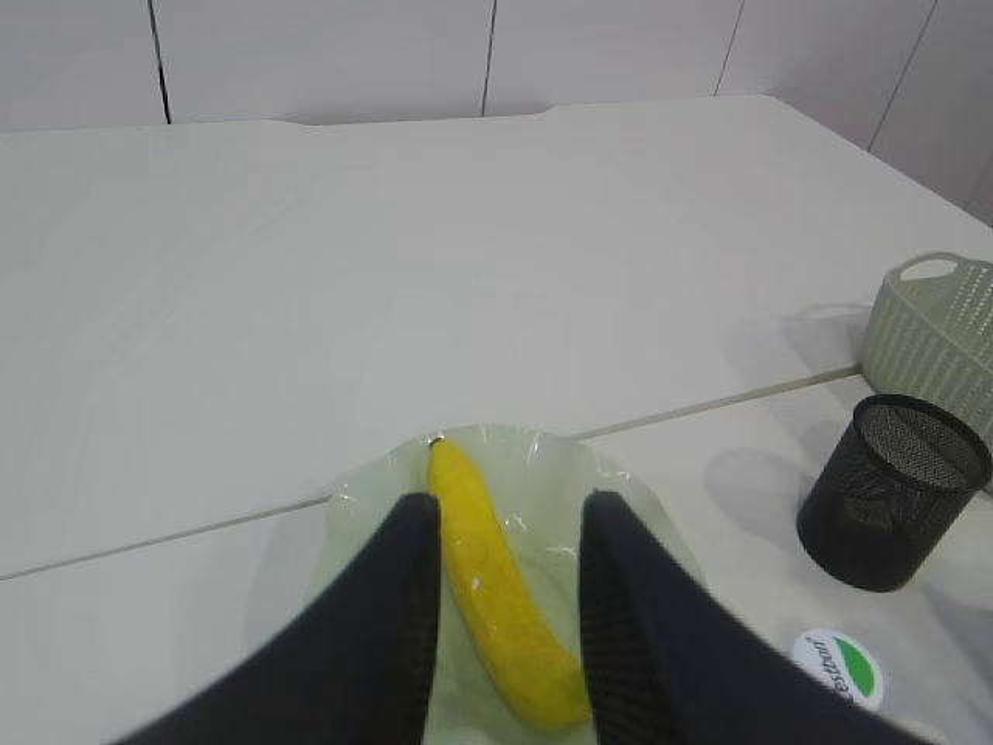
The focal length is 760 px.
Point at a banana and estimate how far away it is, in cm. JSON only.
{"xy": [536, 674], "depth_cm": 38.5}
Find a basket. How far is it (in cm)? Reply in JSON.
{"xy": [928, 340], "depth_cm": 60.4}
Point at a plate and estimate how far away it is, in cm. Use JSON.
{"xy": [539, 474], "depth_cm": 50.2}
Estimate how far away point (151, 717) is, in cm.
39.3
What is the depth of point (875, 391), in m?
0.678
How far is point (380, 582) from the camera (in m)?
0.089
